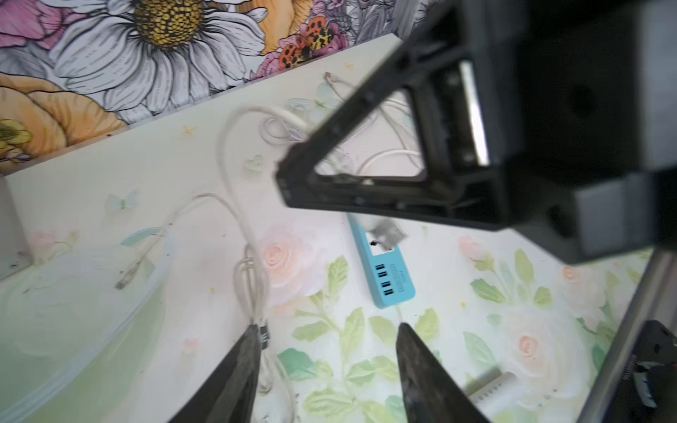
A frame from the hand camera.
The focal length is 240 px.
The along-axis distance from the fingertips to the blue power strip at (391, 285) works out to 6.7 inches.
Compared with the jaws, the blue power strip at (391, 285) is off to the right.
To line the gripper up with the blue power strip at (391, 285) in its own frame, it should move 3.1 inches to the right and 5.6 inches down.
